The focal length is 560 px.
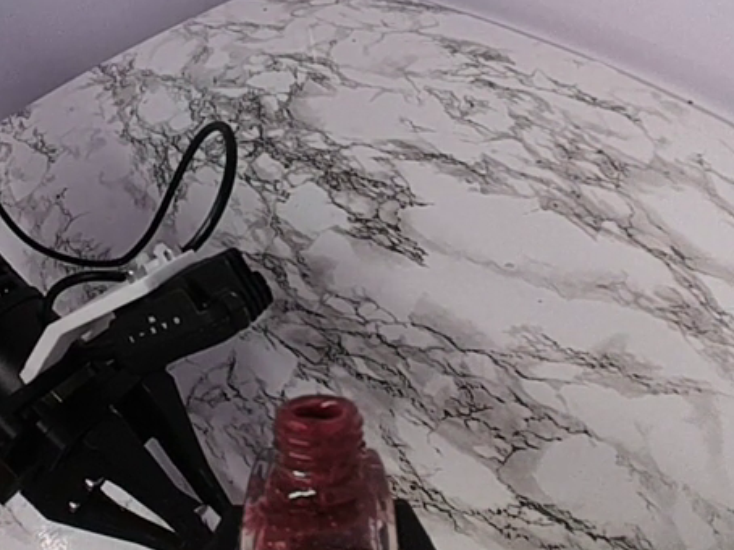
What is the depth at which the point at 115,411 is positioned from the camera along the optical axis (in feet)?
0.637

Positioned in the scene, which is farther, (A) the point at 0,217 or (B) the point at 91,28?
(B) the point at 91,28

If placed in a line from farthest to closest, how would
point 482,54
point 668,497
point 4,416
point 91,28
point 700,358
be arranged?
point 91,28
point 482,54
point 700,358
point 668,497
point 4,416

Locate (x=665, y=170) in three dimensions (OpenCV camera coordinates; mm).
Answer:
(240, -79, 399)

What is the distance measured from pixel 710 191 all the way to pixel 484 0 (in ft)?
1.214

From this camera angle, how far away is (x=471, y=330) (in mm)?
325

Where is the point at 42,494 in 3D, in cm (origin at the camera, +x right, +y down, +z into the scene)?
(-13.1, 9.3, 19.2)

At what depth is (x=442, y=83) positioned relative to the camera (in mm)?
506

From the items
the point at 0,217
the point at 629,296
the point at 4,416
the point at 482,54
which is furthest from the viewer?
the point at 482,54

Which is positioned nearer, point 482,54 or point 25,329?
point 25,329

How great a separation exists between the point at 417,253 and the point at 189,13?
2.031 ft

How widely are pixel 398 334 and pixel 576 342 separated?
0.106 meters

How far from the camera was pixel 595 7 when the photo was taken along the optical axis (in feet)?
1.670

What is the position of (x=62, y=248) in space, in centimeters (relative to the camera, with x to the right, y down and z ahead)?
(-24.8, -2.0, 40.8)

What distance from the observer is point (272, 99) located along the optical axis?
51.7cm

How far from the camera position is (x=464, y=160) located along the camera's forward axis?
0.426m

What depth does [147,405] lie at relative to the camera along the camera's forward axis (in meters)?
0.214

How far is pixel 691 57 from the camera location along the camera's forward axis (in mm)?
460

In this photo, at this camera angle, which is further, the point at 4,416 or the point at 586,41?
the point at 586,41

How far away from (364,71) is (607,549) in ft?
1.529

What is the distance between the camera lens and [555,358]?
30.6cm

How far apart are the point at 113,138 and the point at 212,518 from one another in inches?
16.68

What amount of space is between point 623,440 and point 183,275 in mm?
236
